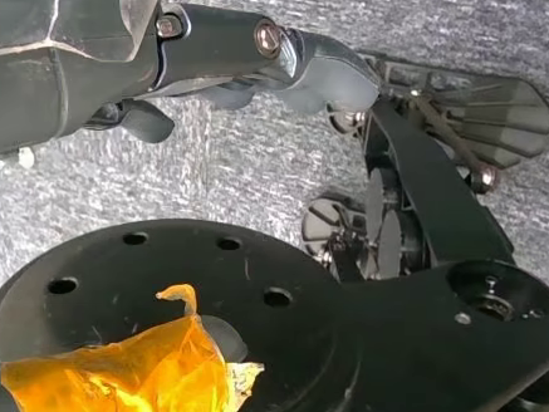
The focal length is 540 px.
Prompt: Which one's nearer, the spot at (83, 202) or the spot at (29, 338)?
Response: spot at (29, 338)

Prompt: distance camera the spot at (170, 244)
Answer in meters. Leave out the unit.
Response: 0.197

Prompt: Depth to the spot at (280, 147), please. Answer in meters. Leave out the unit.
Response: 0.764

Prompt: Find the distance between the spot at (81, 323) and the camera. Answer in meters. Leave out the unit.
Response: 0.157

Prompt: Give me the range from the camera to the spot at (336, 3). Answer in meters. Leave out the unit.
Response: 0.657

